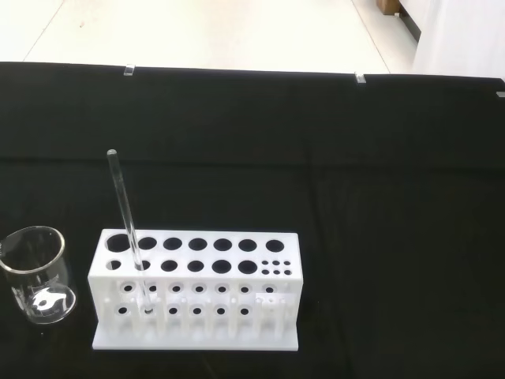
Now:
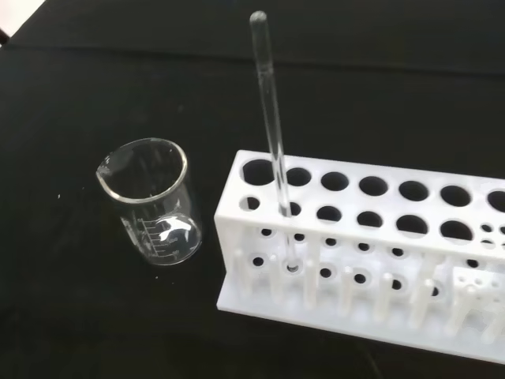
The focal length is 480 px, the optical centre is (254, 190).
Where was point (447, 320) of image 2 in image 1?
[253, 328]
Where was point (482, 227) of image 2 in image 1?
[263, 262]
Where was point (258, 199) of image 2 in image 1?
[119, 261]
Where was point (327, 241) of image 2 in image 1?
[174, 288]
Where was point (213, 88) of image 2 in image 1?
[77, 184]
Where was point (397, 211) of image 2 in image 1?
[212, 258]
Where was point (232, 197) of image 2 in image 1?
[100, 262]
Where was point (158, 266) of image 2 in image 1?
[42, 325]
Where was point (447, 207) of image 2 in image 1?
[242, 252]
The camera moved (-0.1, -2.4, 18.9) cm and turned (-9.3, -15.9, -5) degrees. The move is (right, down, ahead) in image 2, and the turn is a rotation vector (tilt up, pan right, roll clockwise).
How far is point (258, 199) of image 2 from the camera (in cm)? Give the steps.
Same point in image 1: (119, 261)
Lens distortion: small
Corrected for the turn = (119, 261) rotated by (9.3, 15.9, 5) degrees = (254, 175)
Shift in y = 175 - 199 = -24 px
Pixels from centre = 175 - 190 = -15 px
Depth = (focal length * move down - pixels from centre * move ahead) / shift = (480 * (-2.4) - (-15) * 18.9) / (-24) = (-1152 - (-283.5)) / (-24) = -868.5 / (-24) = 36.2 cm
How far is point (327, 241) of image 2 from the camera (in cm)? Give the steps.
Same point in image 1: (174, 288)
Lens distortion: small
Corrected for the turn = (174, 288) rotated by (9.3, 15.9, 5) degrees = (304, 207)
Shift in y = 207 - 241 = -34 px
Pixels from centre = 207 - 190 = 17 px
Depth = (focal length * move down - pixels from centre * move ahead) / shift = (480 * (-2.4) - 17 * 18.9) / (-34) = (-1152 - 321.3) / (-34) = -1473.3 / (-34) = 43.3 cm
